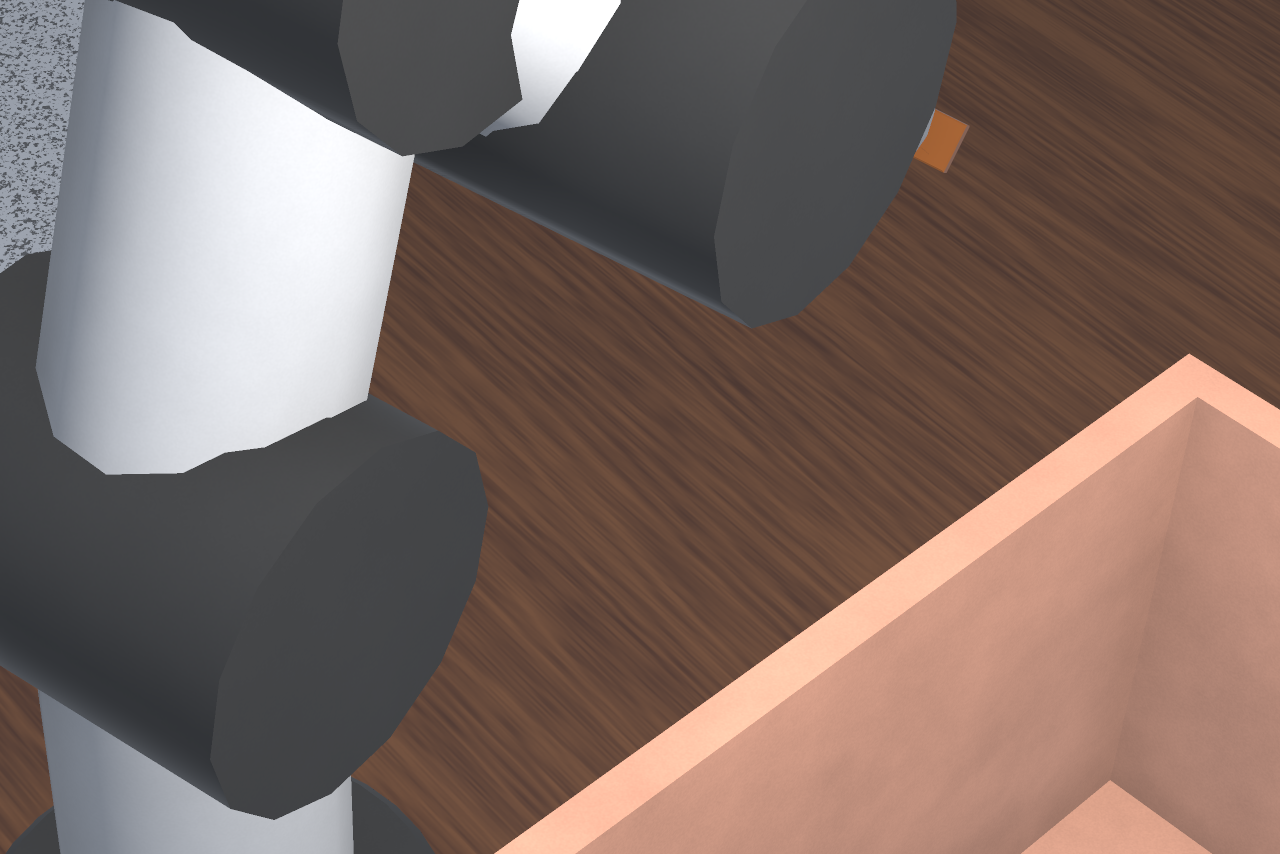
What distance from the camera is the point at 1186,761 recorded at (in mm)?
935

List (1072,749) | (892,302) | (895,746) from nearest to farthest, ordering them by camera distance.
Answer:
(895,746)
(1072,749)
(892,302)

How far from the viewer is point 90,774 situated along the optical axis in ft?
2.542

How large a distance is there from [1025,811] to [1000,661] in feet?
0.309

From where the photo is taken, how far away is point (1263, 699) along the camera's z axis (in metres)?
0.895

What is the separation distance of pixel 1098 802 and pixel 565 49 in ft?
1.252

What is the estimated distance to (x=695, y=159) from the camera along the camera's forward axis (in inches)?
26.74

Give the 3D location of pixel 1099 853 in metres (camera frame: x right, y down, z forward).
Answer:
(0.145, 0.135, 0.945)

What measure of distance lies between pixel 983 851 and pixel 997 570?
0.137m

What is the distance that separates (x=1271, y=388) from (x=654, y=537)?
9.72 inches

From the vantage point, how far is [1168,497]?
2.882 feet

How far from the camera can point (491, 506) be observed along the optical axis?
3.454ft

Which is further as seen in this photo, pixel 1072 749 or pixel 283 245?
pixel 1072 749

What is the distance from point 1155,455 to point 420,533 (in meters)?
0.230

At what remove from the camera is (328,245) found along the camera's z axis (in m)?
0.689

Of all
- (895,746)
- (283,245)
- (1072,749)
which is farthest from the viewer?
(1072,749)

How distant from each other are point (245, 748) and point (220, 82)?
163 mm

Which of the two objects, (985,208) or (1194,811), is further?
(985,208)

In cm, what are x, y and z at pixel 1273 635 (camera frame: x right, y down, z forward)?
(18.6, 6.1, 87.8)

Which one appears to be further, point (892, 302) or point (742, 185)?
point (892, 302)

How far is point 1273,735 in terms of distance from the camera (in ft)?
2.950

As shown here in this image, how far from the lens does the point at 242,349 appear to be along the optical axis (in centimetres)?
69.4

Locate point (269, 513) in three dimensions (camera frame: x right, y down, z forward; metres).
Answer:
(-0.086, 0.020, 0.697)
